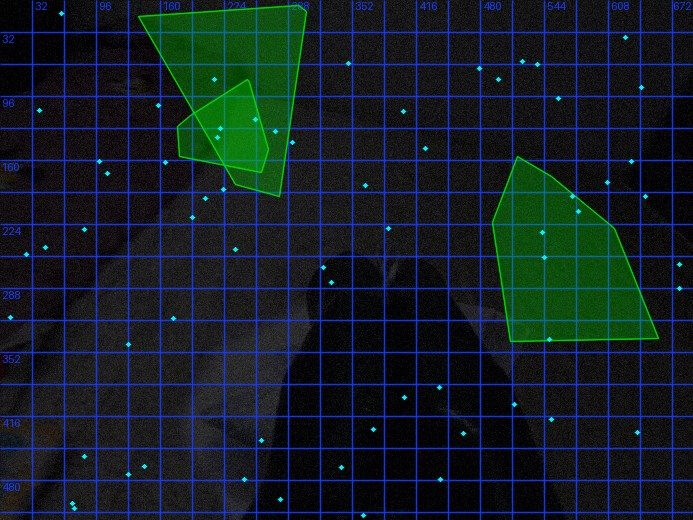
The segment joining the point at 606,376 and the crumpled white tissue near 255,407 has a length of 0.75 m.
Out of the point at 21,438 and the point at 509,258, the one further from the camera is the point at 509,258.
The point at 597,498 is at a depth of 0.51 m.
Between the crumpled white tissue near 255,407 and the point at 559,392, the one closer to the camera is the crumpled white tissue near 255,407.
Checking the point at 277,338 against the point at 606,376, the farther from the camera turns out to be the point at 606,376.
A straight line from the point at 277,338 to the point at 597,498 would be 0.57 m long.
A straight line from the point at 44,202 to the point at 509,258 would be 0.83 m long.
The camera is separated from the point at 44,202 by 0.68 m.
